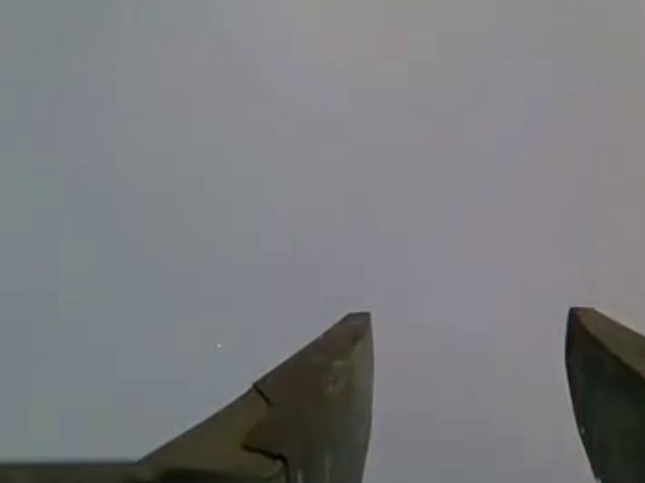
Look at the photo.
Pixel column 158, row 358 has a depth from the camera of 23.1 centimeters.
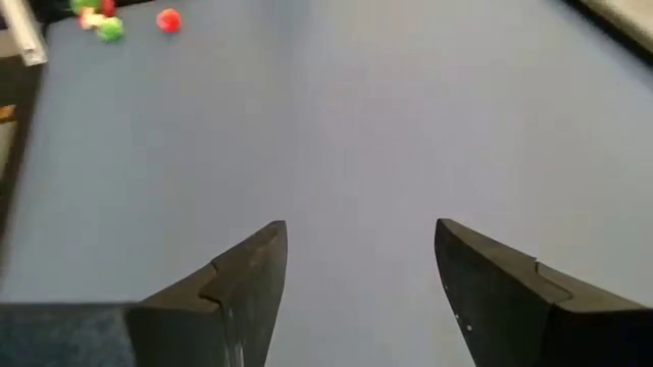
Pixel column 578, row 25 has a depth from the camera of 43.9 centimeters.
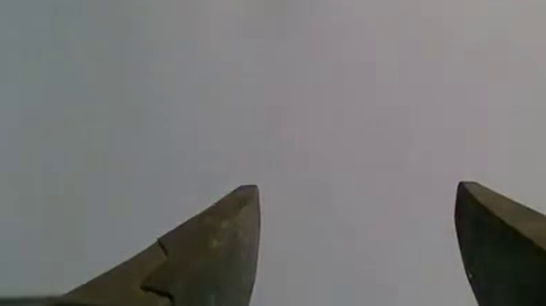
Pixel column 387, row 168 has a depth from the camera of 26.9 centimeters.
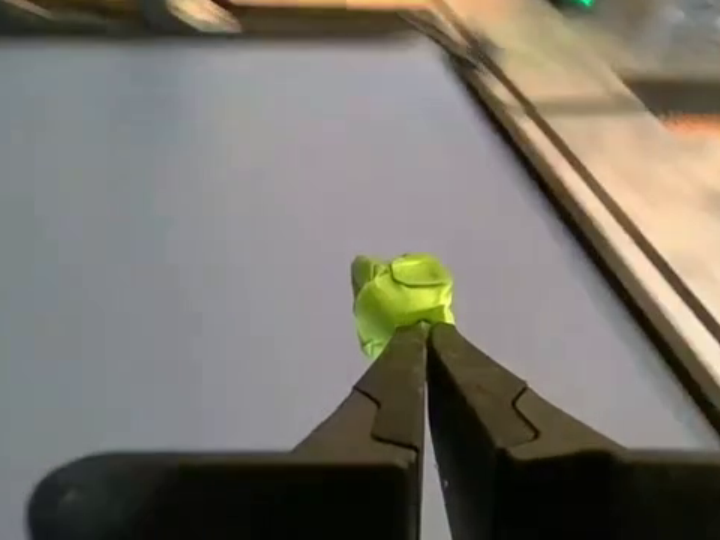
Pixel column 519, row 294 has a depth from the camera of 42.8 centimeters.
